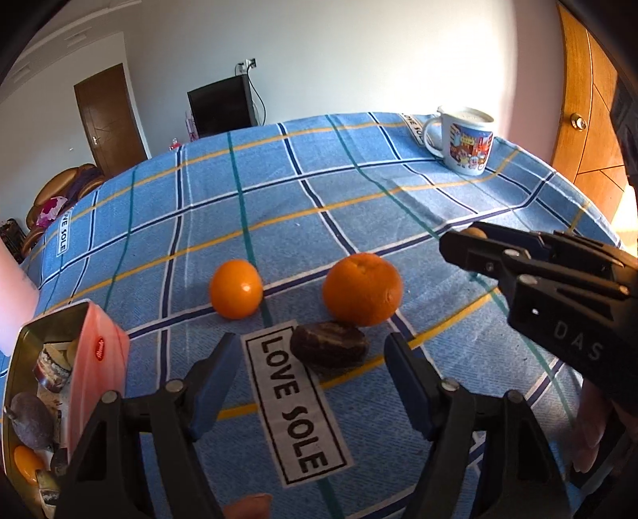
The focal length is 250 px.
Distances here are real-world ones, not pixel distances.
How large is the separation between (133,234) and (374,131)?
371 mm

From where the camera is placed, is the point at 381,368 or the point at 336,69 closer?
the point at 381,368

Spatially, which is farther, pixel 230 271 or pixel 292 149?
pixel 292 149

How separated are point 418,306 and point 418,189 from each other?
0.553 ft

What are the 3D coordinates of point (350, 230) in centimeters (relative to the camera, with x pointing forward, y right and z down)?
(21.3, 3.4, -3.8)

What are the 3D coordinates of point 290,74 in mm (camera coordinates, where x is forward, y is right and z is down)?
(1060, -125, -1146)

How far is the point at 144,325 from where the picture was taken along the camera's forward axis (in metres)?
0.16

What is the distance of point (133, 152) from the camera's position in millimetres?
2865

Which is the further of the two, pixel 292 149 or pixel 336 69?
pixel 336 69

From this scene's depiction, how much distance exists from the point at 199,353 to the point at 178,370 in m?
0.02

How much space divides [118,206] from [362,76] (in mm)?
1177

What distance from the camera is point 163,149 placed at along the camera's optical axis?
2710 millimetres

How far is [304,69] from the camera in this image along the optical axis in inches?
39.39

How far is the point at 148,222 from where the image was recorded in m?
0.25

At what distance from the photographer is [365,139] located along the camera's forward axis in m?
0.32

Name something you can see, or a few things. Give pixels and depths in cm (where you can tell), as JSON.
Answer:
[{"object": "tin box", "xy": [22, 371]}, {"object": "lidded cartoon mug", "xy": [465, 140], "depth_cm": 25.9}, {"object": "purple fruit", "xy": [30, 419]}]

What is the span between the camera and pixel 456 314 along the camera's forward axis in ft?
0.47

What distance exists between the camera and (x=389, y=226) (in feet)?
0.69
